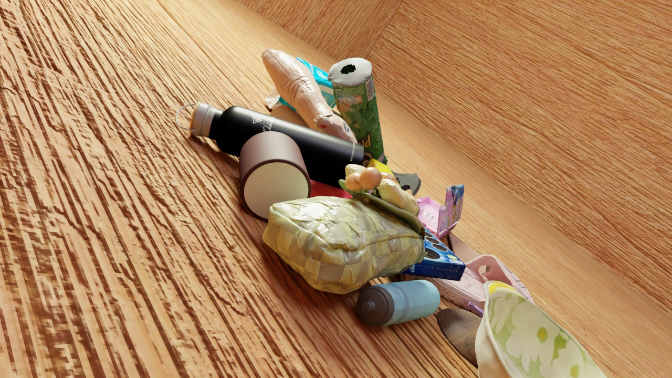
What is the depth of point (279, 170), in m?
0.502
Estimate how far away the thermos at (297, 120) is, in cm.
76.3
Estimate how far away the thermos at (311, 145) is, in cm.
59.8
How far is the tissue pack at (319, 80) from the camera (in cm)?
100.5
